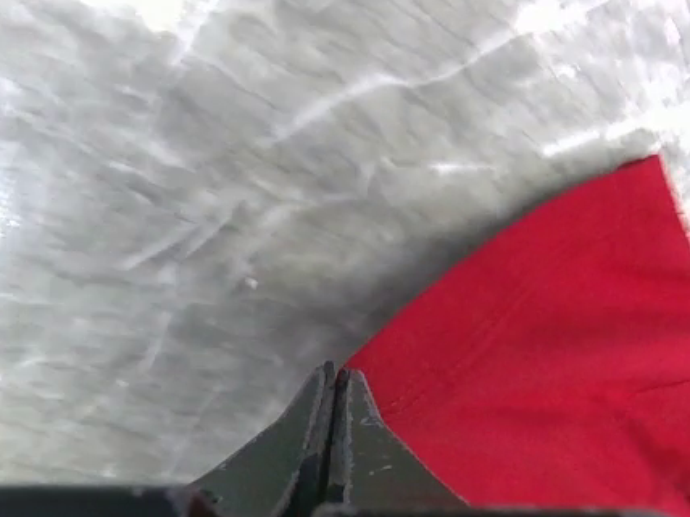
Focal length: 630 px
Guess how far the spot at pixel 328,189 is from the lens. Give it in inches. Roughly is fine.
8 inches.
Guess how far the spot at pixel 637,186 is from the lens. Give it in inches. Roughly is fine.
10 inches.
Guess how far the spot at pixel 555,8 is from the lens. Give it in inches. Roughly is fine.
9 inches.
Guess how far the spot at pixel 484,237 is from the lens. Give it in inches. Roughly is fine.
9 inches.
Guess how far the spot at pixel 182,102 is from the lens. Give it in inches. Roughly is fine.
7 inches.
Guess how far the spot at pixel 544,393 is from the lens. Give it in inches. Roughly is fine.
10 inches.
